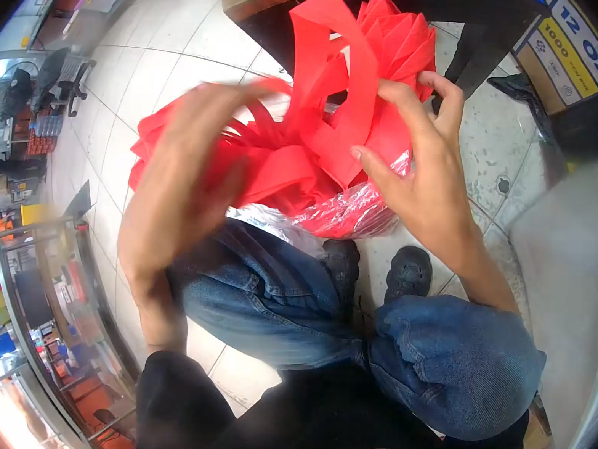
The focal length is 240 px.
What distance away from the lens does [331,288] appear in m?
0.464

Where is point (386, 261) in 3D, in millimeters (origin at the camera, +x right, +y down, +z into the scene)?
(215, 90, 546)

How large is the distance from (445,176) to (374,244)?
0.435m

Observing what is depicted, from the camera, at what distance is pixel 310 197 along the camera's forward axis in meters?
0.241

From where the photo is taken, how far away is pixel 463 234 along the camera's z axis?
0.148m

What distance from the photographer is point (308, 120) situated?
0.211 m

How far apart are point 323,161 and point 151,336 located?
31.3 centimetres

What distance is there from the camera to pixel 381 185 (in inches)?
7.32

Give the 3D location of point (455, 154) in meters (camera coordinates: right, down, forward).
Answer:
(0.120, -0.055, 0.145)

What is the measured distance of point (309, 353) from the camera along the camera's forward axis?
14.61 inches

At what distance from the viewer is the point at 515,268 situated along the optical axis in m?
0.420

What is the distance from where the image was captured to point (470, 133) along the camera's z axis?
432 mm

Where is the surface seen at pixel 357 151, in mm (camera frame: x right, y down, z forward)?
(53, -67, 204)

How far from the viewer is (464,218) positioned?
14.6cm
